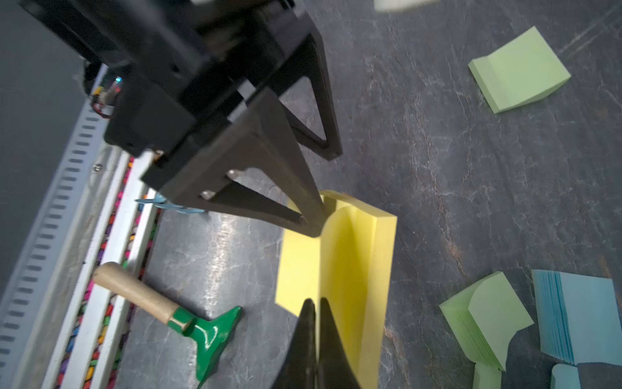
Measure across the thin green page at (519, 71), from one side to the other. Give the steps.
Actual size ≈ 8.0 cm
Edges: (505, 45), (535, 100)
Apparent size = √((535 − 505)² + (100 − 45)²) = 63 px
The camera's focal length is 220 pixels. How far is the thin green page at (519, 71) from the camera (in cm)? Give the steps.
Depth = focal length × actual size / apparent size = 220 × 8.0 / 63 = 27.9 cm
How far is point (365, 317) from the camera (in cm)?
10.2
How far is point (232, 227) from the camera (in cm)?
25.4
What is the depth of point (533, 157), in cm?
27.6
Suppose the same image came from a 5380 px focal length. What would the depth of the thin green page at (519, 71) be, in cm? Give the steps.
Depth = focal length × actual size / apparent size = 5380 × 8.0 / 63 = 683.2 cm
